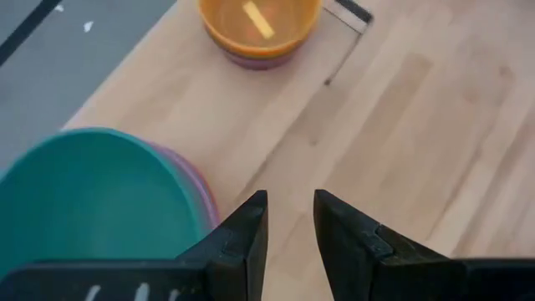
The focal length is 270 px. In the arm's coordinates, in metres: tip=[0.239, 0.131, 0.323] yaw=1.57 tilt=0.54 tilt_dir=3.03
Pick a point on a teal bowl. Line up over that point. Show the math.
Teal bowl: at (63, 196)
Going straight down, the gripper lands at: (263, 203)
Offset right in the picture ≈ -0.164 m
Offset up in the picture ≈ 0.004 m
Picture right, in the arm's axes = (cos(yaw), sin(yaw)) = (cos(1.57), sin(1.57)) = (0.001, 1.000)
Picture up, in the arm's axes = (-sin(yaw), cos(yaw)) = (-1.000, 0.001)
Move = offset right × picture right + offset up × picture up = -0.164 × (0.001, 1.000) + 0.004 × (-1.000, 0.001) = (-0.004, -0.164) m
Target = tip + move = (0.239, 0.131) + (-0.004, -0.164) = (0.235, -0.033) m
Distance to move = √((-0.004)² + (-0.164)²) = 0.164 m
Lined up already (within 0.02 m)? 0.164 ≥ 0.02, so no
